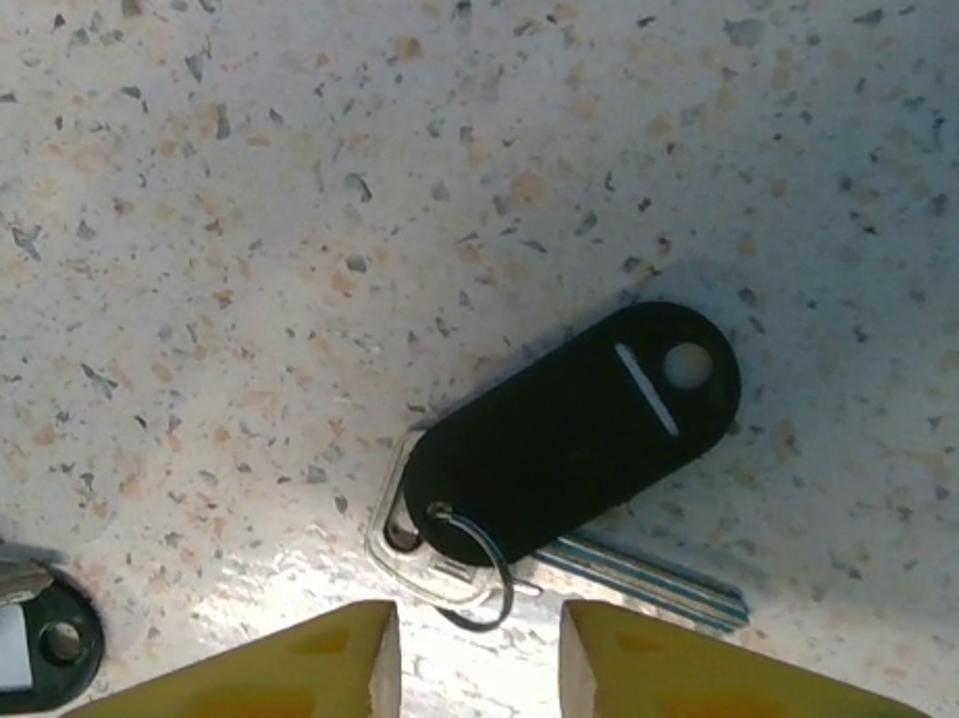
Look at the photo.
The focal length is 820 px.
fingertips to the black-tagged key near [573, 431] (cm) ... 3.0
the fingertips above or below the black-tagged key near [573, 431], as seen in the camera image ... below
